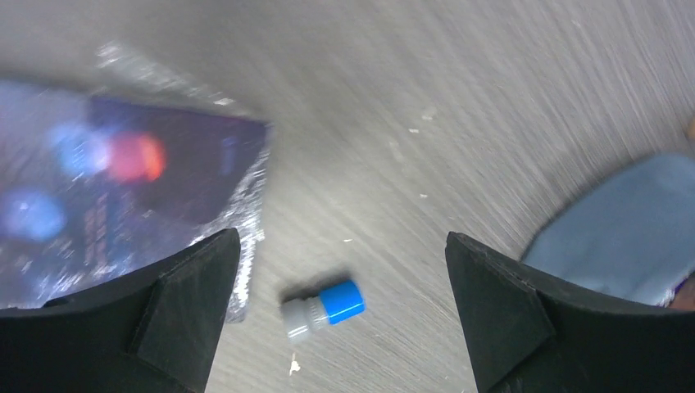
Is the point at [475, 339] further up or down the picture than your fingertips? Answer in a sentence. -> The point at [475, 339] is further down in the picture.
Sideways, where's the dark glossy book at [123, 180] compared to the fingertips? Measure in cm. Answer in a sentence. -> The side-to-side move that centers the gripper on the dark glossy book at [123, 180] is 13.3 centimeters to the left.
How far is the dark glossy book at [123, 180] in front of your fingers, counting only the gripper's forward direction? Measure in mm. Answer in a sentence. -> The forward offset of the dark glossy book at [123, 180] from the gripper's fingertips along the tool axis is 64 millimeters.
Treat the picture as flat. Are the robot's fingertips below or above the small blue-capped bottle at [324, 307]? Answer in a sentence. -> The robot's fingertips appear above the small blue-capped bottle at [324, 307] in the picture.
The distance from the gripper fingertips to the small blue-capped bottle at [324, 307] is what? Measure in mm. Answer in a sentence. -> The gap from the gripper tips to the small blue-capped bottle at [324, 307] is around 145 millimeters.
